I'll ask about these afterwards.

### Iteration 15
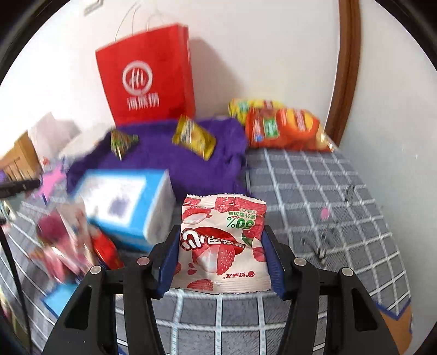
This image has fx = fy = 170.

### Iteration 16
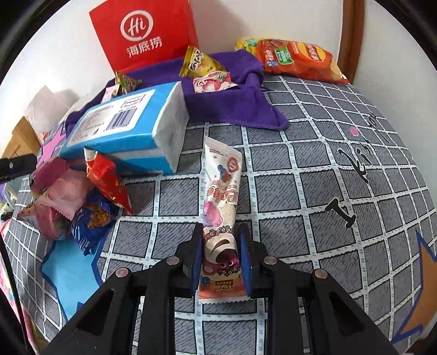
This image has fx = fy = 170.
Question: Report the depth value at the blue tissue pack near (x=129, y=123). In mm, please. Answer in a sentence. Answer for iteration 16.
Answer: From where the picture was taken, the blue tissue pack near (x=129, y=123) is about 121 mm away.

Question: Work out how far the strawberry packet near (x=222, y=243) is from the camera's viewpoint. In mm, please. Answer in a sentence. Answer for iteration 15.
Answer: The camera is separated from the strawberry packet near (x=222, y=243) by 100 mm.

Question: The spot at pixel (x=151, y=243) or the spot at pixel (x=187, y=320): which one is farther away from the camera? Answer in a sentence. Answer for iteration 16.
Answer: Of the spot at pixel (x=151, y=243) and the spot at pixel (x=187, y=320), the one sitting further away is the spot at pixel (x=151, y=243).

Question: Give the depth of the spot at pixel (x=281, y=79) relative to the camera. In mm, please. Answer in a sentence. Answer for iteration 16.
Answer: The spot at pixel (x=281, y=79) sits 243 mm from the camera.

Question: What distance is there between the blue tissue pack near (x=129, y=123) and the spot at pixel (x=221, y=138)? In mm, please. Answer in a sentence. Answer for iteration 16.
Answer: From the blue tissue pack near (x=129, y=123) to the spot at pixel (x=221, y=138) it is 98 mm.

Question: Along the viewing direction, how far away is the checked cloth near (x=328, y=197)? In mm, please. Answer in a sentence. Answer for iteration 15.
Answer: The z-distance from the camera to the checked cloth near (x=328, y=197) is 237 mm.

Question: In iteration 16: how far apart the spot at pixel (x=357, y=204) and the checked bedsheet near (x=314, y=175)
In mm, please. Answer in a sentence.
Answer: Measured in 3D, the distance from the spot at pixel (x=357, y=204) to the checked bedsheet near (x=314, y=175) is 51 mm.

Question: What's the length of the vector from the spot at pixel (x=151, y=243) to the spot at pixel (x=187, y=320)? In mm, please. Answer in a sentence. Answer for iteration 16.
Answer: The distance separating the spot at pixel (x=151, y=243) and the spot at pixel (x=187, y=320) is roughly 66 mm.

